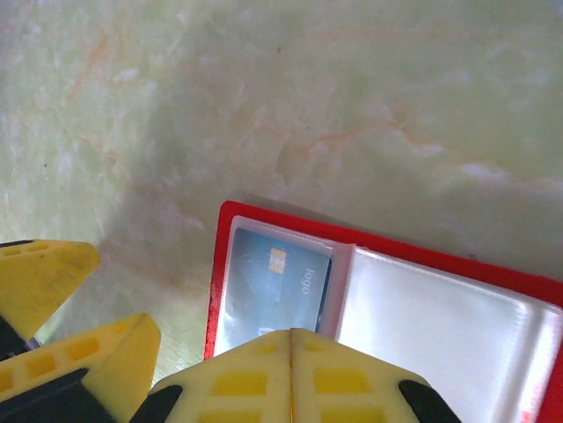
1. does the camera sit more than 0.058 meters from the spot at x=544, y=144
Yep.
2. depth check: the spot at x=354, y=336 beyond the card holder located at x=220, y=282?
Nope.
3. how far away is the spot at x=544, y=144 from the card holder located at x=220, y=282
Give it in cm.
15.7 centimeters.
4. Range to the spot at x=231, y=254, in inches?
7.1 inches.
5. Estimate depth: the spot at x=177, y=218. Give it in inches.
8.5 inches.
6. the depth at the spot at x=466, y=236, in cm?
12.6 centimeters.
